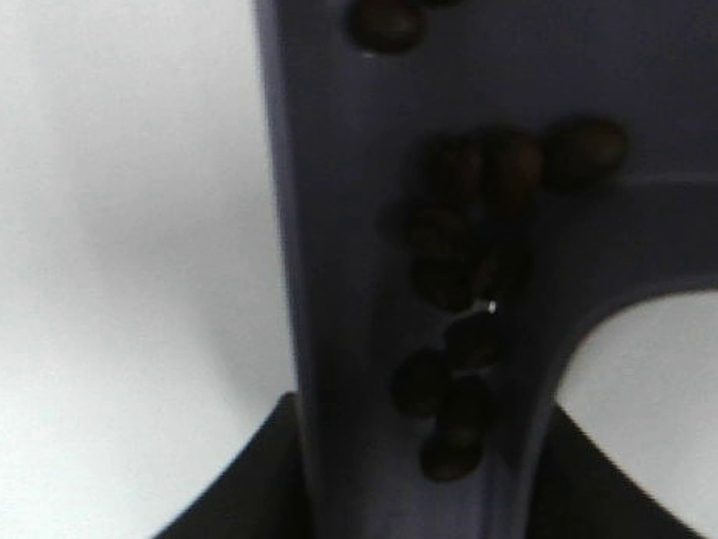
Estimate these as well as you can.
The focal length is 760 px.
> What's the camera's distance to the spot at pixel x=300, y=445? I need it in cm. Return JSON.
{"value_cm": 10.2}
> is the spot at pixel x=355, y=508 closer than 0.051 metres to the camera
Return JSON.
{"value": false}
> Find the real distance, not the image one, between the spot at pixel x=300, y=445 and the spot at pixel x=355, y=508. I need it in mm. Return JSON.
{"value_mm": 29}
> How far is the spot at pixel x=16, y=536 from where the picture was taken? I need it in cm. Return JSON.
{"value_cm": 16.2}
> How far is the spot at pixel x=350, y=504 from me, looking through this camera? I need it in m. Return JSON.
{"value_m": 0.124}
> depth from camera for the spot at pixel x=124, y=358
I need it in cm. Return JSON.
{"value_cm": 13.0}
